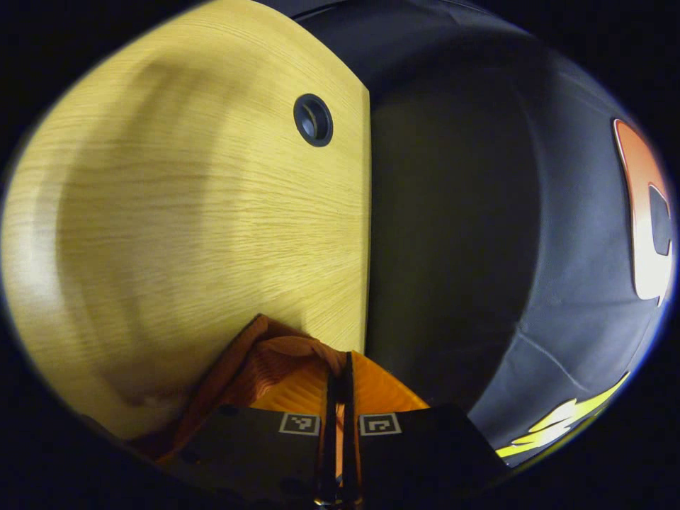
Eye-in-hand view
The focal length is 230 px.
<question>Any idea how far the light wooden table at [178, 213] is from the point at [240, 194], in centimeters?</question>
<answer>Roughly 4.0 centimeters.</answer>
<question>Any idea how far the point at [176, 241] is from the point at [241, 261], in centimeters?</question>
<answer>Roughly 4.3 centimeters.</answer>
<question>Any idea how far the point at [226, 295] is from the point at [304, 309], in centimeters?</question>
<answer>Roughly 7.5 centimeters.</answer>
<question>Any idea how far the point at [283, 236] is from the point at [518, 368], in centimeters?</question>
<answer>Roughly 28.7 centimeters.</answer>
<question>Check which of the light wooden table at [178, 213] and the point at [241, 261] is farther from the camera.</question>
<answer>The point at [241, 261].</answer>
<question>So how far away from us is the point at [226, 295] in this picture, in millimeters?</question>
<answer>Roughly 115 millimeters.</answer>
